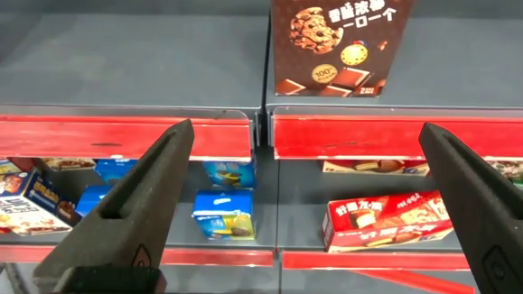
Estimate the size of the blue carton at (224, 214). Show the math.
True size ≈ 9.6 cm
Opposite edges: (192, 214), (251, 214)
Apparent size = 251 - 192 = 59 px
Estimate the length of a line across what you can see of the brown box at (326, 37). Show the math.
True size ≈ 8.9 cm
Opposite edges: (273, 37), (400, 37)
Apparent size = 400 - 273 = 127 px
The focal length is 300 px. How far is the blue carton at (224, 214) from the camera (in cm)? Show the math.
Depth = focal length × true size / apparent size = 300 × 9.6 / 59 = 48.8 cm
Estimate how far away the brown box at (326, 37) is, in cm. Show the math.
Depth = focal length × true size / apparent size = 300 × 8.9 / 127 = 21.0 cm
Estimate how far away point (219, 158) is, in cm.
26.5
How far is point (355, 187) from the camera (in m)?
0.636
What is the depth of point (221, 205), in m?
0.492
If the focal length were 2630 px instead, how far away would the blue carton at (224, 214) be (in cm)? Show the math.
Depth = focal length × true size / apparent size = 2630 × 9.6 / 59 = 427.9 cm
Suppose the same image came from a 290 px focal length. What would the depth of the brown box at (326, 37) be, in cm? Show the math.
Depth = focal length × true size / apparent size = 290 × 8.9 / 127 = 20.3 cm
